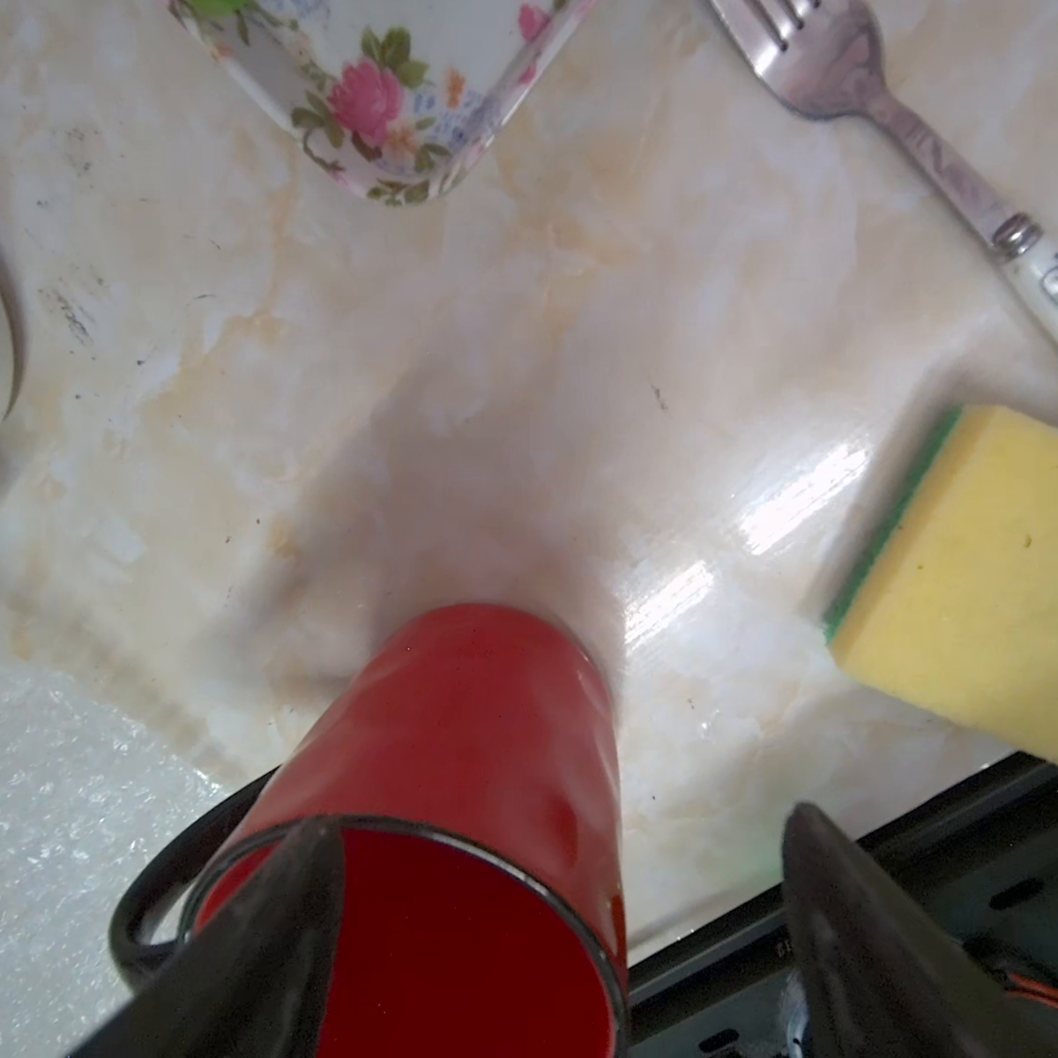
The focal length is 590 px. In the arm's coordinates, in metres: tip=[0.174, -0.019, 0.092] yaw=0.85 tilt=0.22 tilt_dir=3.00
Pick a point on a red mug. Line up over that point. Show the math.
Red mug: at (470, 732)
Spot straight below the gripper: (605, 604)
Error right in the picture ≈ -0.026 m
Error up in the picture ≈ -0.005 m
Picture right, in the arm's axes = (cos(yaw), sin(yaw)) = (cos(0.85), sin(0.85)) = (0.660, 0.751)
Picture up, in the arm's axes = (-sin(yaw), cos(yaw)) = (-0.751, 0.660)
Move = error right × picture right + error up × picture up = -0.026 × (0.660, 0.751) + (-0.005) × (-0.751, 0.660) = (-0.013, -0.023) m
Goal = tip + move = (0.174, -0.019) + (-0.013, -0.023) = (0.161, -0.042) m
Distance to move = √((-0.013)² + (-0.023)²) = 0.026 m
Lined up already (within 0.02 m)? 0.026 ≥ 0.02, so no
